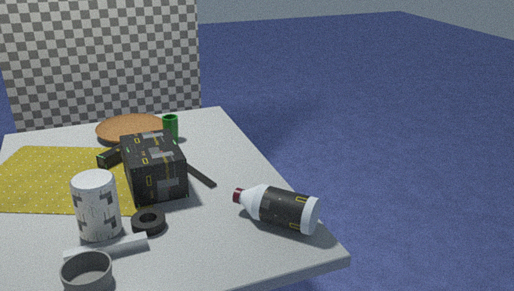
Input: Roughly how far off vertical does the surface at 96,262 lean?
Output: Approx. 7°.
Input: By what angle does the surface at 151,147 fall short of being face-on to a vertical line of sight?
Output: Approx. 0°.
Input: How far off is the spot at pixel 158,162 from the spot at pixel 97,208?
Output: Approx. 5.9 inches.
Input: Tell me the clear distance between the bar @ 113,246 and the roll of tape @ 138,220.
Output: Approx. 0.4 inches.
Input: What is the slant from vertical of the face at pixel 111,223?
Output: Approx. 0°.
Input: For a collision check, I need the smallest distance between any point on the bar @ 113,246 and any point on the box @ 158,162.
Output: Approx. 4.1 inches.
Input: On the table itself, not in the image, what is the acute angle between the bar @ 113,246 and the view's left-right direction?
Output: Approx. 23°.
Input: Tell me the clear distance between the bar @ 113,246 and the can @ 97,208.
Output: Approx. 0.9 inches.
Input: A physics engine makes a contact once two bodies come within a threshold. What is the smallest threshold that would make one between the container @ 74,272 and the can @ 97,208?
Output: Approx. 2.2 inches.
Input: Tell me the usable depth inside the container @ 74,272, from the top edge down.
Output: Approx. 1.1 inches.
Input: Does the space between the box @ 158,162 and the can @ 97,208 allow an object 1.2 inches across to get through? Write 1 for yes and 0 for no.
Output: 1
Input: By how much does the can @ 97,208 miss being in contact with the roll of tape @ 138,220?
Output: Approx. 0.6 inches.
